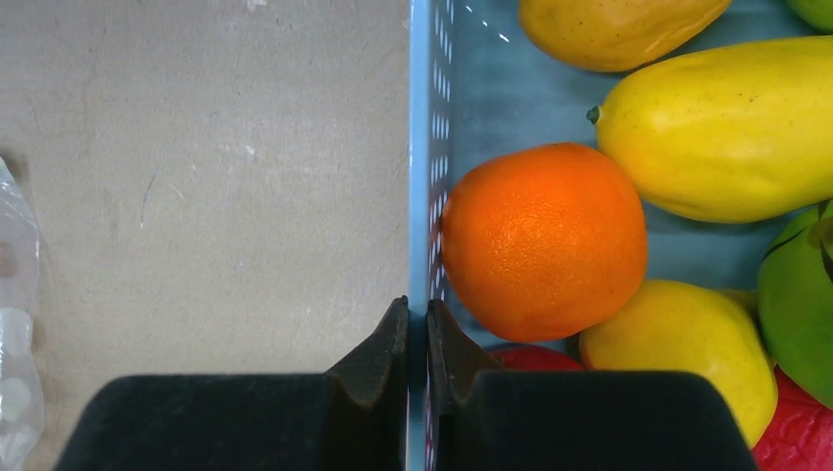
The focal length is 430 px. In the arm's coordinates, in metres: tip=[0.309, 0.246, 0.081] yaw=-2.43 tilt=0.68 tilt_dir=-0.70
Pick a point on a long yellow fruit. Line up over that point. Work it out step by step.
Long yellow fruit: at (712, 122)
Spot straight below the gripper: (437, 274)
Gap right in the picture ≈ 0.091 m
Gap up in the picture ≈ 0.066 m
Picture right, in the arm's axes = (cos(yaw), sin(yaw)) = (cos(-2.43), sin(-2.43)) = (-0.757, -0.653)
Picture up, in the arm's axes = (-sin(yaw), cos(yaw)) = (0.653, -0.757)
Move = gap right · picture right + gap up · picture up = 0.091 · (-0.757, -0.653) + 0.066 · (0.653, -0.757) = (-0.026, -0.109) m
Goal = tip + move = (0.309, 0.246) + (-0.026, -0.109) = (0.283, 0.137) m
Length of the move = √((-0.026)² + (-0.109)²) = 0.112 m
Lined up to begin with (within 0.02 m)? 0.112 ≥ 0.02, so no
